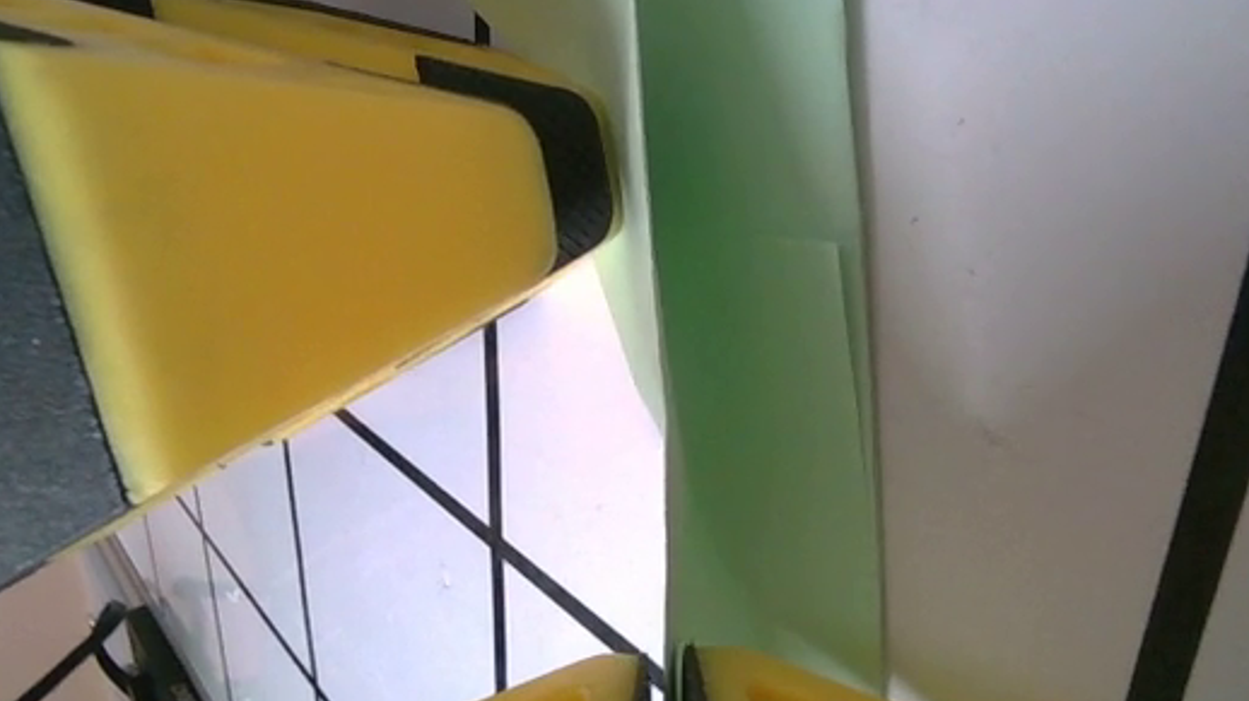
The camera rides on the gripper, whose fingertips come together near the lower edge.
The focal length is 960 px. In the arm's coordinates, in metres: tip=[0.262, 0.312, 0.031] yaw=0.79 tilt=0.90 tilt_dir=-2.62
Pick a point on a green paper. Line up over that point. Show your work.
Green paper: at (758, 242)
Spot straight below the gripper: (779, 641)
Offset right in the picture ≈ -0.003 m
Offset up in the picture ≈ 0.044 m
Picture right, in the arm's axes = (cos(yaw), sin(yaw)) = (cos(0.79), sin(0.79)) = (0.704, 0.710)
Picture up, in the arm's axes = (-sin(yaw), cos(yaw)) = (-0.710, 0.704)
Move = offset right * picture right + offset up * picture up = -0.003 * (0.704, 0.710) + 0.044 * (-0.710, 0.704) = (-0.033, 0.029) m
Goal = tip + move = (0.262, 0.312) + (-0.033, 0.029) = (0.229, 0.341) m
Length of the move = sqrt((-0.033)^2 + 0.029^2) = 0.044 m
Already lined up (within 0.02 m)? 0.044 >= 0.02, so no
